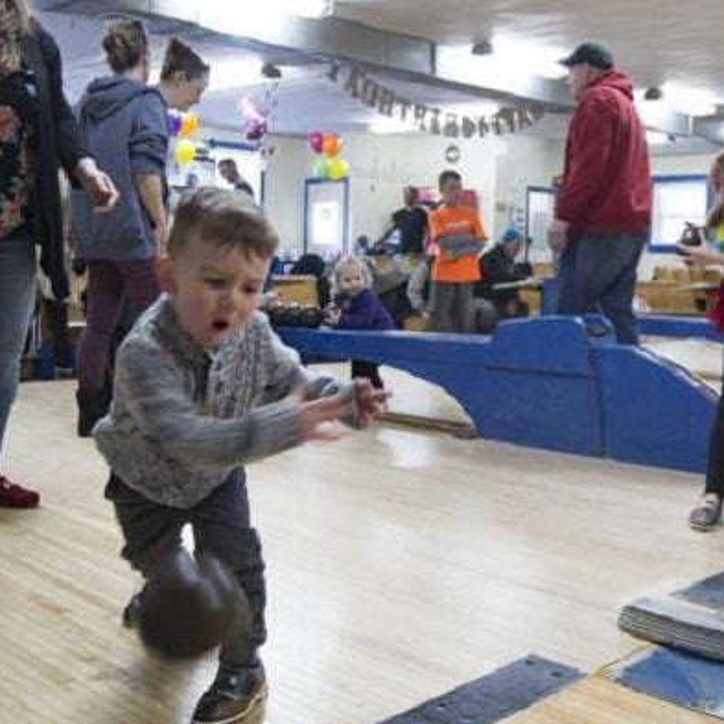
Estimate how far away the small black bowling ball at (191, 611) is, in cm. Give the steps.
Endpoints: (183, 549), (183, 660)
True span: about 15.0 cm
Apparent span = 660 - 549 = 111 px
Focal length: about 1000 px
Distance from the camera = focal length * true span / apparent span = 1000 * 15.0 / 111 = 135.1 cm
